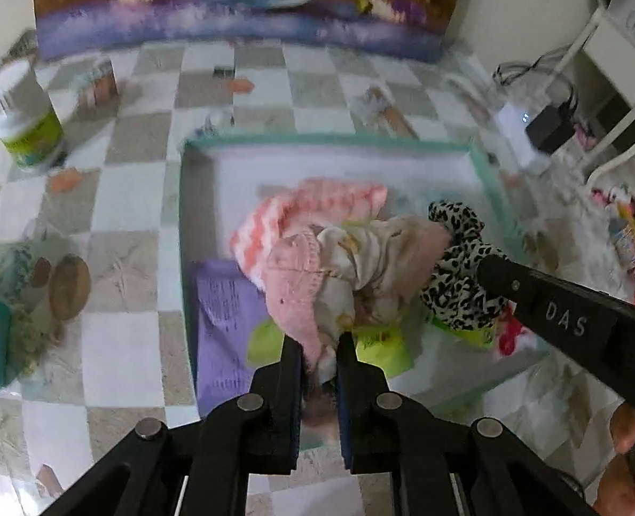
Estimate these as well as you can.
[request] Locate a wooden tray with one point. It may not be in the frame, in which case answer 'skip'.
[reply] skip
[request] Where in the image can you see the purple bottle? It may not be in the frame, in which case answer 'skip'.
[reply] skip
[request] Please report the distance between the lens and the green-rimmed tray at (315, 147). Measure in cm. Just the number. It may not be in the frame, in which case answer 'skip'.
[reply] 27.6
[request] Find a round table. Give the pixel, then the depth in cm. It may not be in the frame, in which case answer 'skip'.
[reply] skip
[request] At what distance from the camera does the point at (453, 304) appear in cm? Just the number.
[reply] 19.5
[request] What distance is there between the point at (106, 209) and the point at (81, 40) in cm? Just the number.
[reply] 28.6
